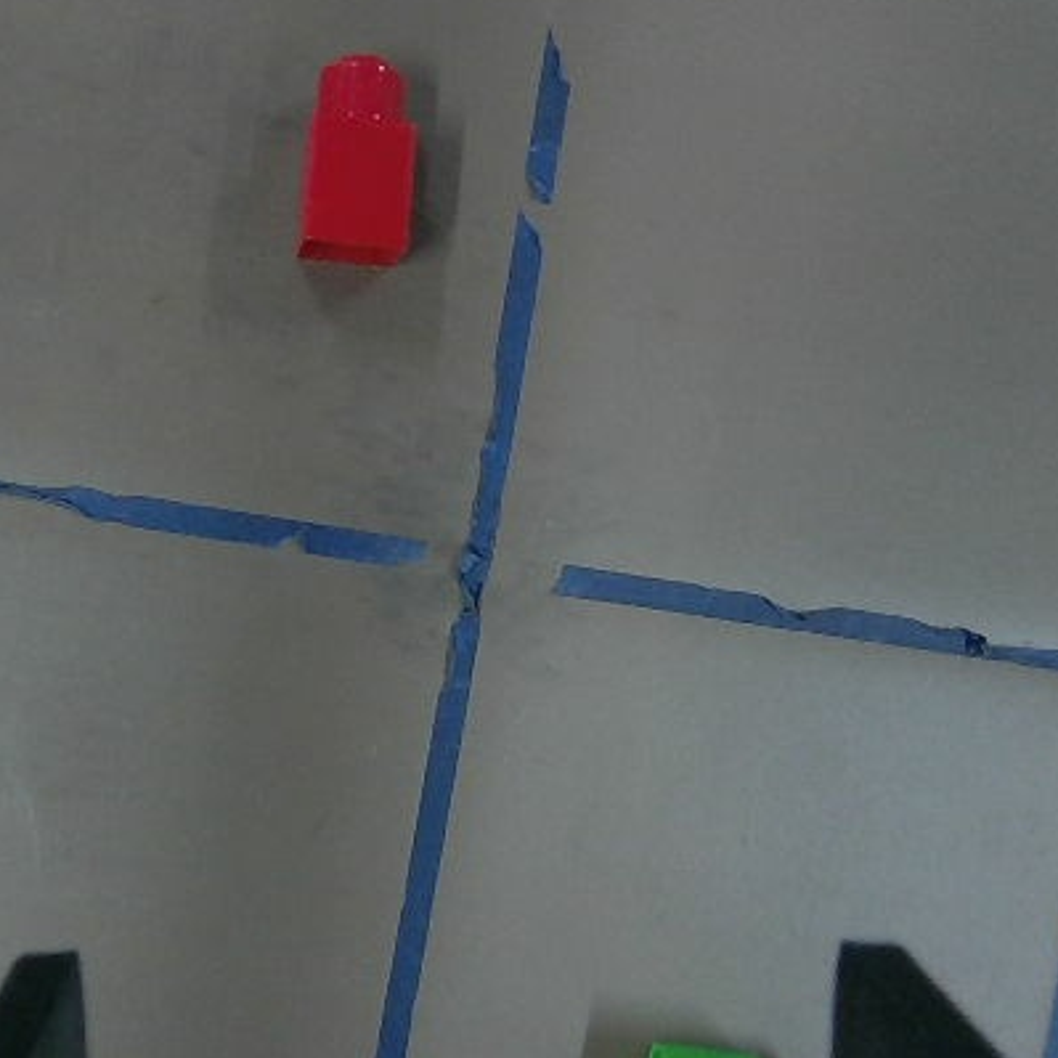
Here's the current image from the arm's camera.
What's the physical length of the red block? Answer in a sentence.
It measures roughly 6.0 centimetres.
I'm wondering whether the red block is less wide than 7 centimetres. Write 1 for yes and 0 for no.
1
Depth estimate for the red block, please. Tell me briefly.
Depth: 35.8 centimetres.
